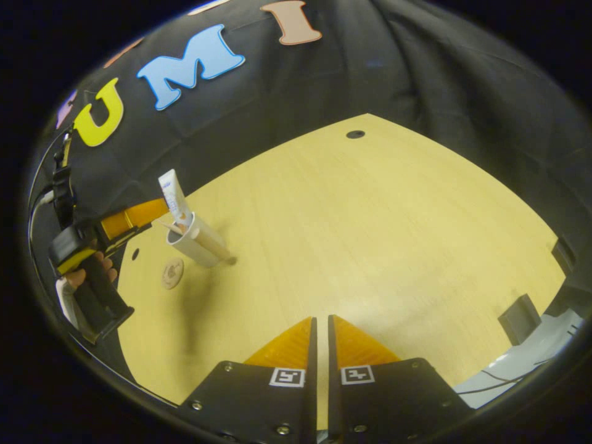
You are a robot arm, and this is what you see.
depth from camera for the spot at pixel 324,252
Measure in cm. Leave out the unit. 29.6
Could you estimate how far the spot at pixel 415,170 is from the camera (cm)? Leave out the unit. 33.2
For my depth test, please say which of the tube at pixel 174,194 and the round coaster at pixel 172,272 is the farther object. round coaster
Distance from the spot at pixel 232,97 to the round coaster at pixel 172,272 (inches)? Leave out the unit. 24.2
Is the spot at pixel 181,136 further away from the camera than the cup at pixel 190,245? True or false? true
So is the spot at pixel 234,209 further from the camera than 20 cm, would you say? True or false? true
